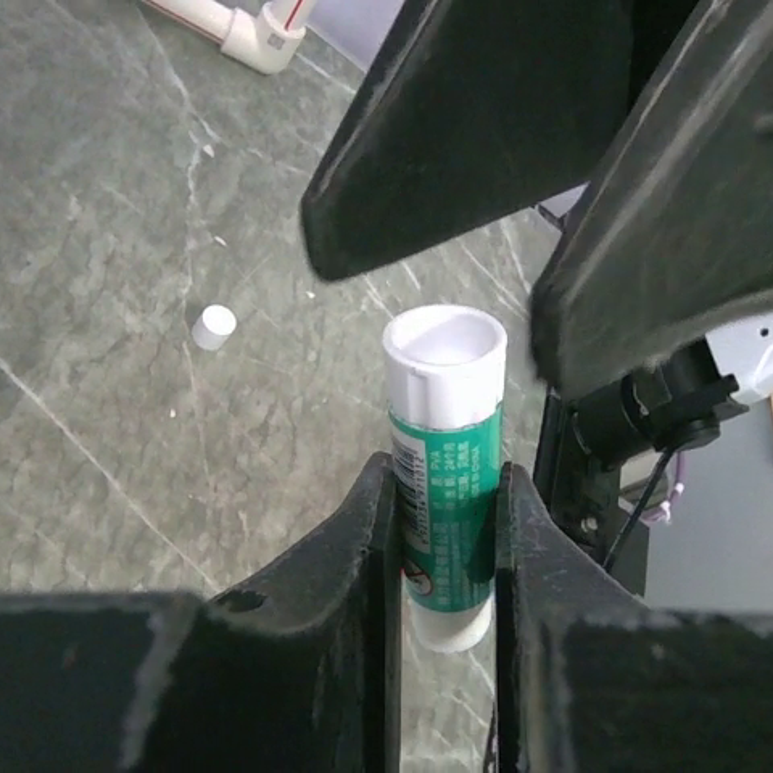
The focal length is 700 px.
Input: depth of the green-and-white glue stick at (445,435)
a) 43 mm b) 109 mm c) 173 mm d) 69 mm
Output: b) 109 mm
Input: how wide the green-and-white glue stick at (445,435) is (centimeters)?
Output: 1.7 cm
